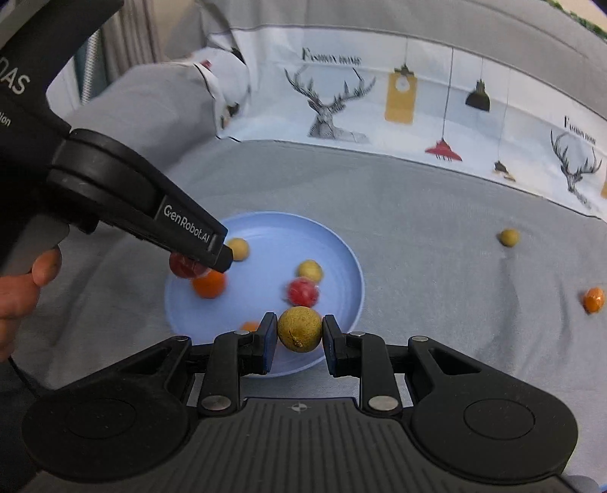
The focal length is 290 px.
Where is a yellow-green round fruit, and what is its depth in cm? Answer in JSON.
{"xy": [300, 324], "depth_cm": 12.4}
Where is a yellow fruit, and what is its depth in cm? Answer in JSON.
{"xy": [241, 247], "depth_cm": 30.8}
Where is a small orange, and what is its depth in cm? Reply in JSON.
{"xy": [211, 284], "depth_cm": 27.1}
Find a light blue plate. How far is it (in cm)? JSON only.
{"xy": [281, 240], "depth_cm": 32.9}
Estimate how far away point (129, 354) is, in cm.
23.6
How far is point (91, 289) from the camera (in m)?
0.276
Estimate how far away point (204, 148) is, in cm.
48.4
